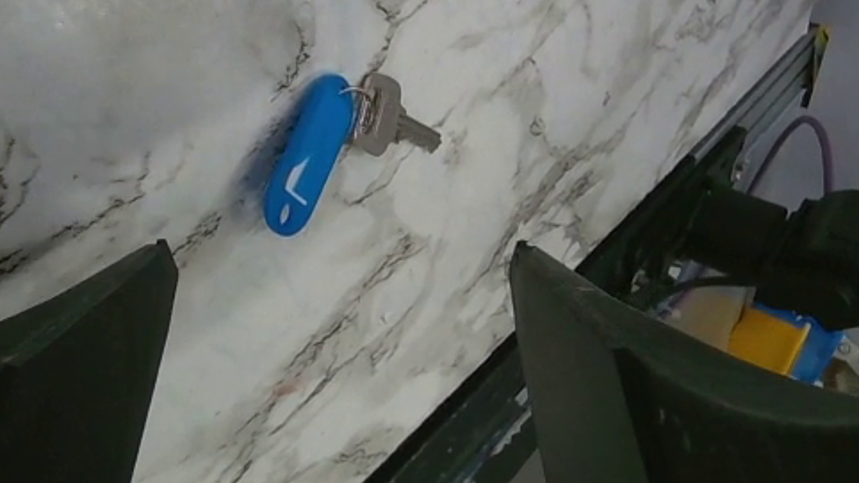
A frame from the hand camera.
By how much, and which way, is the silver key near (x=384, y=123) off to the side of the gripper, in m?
right 0.011 meters
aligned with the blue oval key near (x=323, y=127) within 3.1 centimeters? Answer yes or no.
yes
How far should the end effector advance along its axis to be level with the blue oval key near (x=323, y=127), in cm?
about 5.4 centimeters
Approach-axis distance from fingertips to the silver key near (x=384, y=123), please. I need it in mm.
about 74 millimeters
